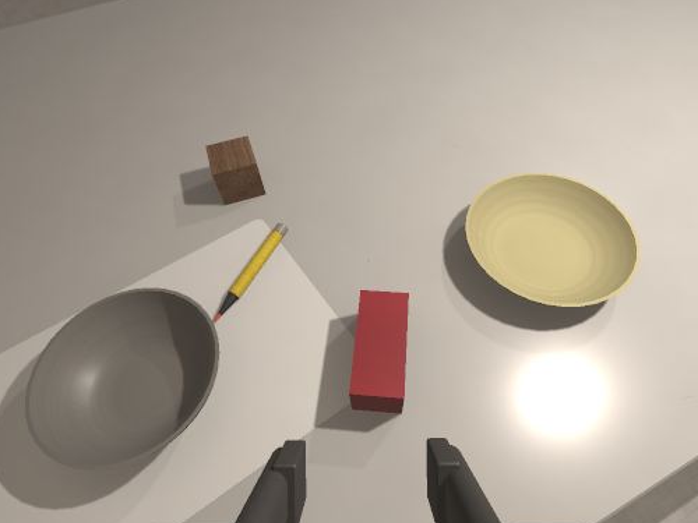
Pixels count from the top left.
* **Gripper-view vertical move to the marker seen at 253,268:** Up
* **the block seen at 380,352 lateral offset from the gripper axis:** 1.2 centimeters right
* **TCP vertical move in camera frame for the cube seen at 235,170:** Up
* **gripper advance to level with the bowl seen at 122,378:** 23.2 centimeters
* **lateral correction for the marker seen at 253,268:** 10.4 centimeters left
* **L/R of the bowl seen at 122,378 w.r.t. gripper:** Left
